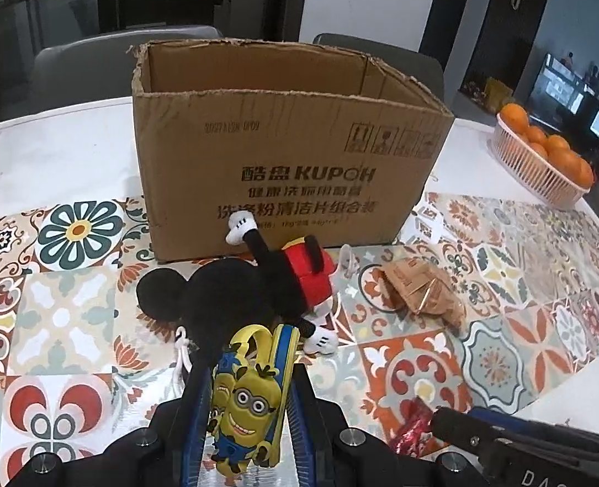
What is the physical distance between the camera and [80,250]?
263 millimetres

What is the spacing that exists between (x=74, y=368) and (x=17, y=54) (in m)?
1.583

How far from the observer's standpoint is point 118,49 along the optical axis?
0.473 meters

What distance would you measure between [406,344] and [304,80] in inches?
10.77

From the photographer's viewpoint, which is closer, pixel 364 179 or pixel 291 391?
pixel 291 391

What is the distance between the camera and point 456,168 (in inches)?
20.49

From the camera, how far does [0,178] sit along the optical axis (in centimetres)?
31.3

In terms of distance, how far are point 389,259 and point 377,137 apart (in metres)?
0.137

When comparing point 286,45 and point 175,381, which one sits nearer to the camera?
point 175,381

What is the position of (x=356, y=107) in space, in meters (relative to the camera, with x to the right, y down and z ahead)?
(0.040, -0.090, 0.210)

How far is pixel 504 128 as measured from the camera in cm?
56.0

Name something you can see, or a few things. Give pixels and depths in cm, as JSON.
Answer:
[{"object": "minion slipper", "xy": [251, 399], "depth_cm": 9.1}, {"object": "black mouse plush toy", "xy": [251, 282], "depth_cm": 20.9}, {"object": "cardboard box", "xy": [284, 149], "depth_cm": 22.1}]

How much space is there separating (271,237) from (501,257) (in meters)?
0.303

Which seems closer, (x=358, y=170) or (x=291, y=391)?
(x=291, y=391)

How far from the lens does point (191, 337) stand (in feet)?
0.661

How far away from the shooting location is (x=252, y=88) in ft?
1.049

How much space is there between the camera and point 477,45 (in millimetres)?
2148

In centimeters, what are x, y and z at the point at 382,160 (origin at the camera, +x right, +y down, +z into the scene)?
(6.5, -6.4, 25.1)
